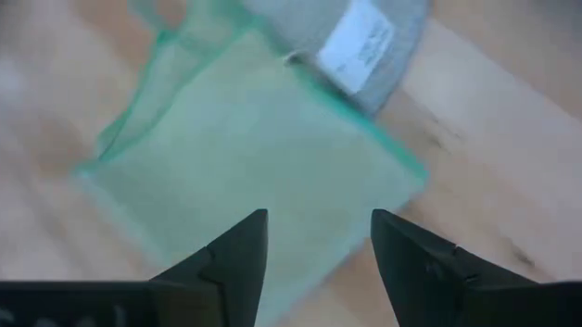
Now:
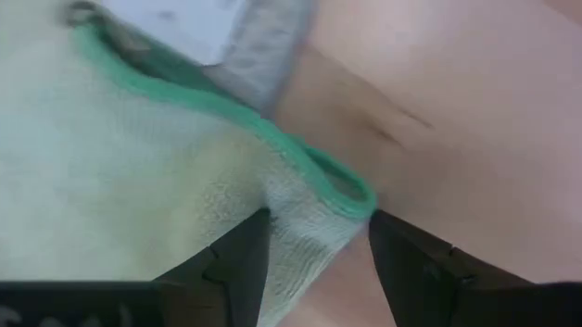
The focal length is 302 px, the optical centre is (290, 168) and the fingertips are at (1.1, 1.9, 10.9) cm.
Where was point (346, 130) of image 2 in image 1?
[413, 136]
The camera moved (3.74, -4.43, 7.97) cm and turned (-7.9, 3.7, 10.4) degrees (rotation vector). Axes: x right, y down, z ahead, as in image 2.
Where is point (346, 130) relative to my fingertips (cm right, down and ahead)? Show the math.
Match in image 1: (413, 136)
Lens distortion: small
Without the rotation = (413, 136) rotated by (7.9, -3.7, -10.4) degrees = (383, 74)
Shift in y = 74 − 130 = -56 px
Pixels from centre = 74 − 168 = -94 px
Depth = (focal length × move down − pixels from centre × move ahead) / shift = (302 × (-4.43) − (-94) × 7.97) / (-56) = (-1337.86 − (-749.18)) / (-56) = -588.68 / (-56) = 10.5 cm
Right of the camera = (x − centre x) × depth / focal length = (346 − 290) × 10.5 / 302 = 1.9 cm
Down from the camera = (y − centre y) × depth / focal length = (130 − 168) × 10.5 / 302 = -1.3 cm
From the fingertips = (right, down, depth) − fingertips = (1.9, -1.3, 10.5) − (1.1, 1.9, 10.9) = (0.8, -3.2, -0.4) cm
Between the fingers? no
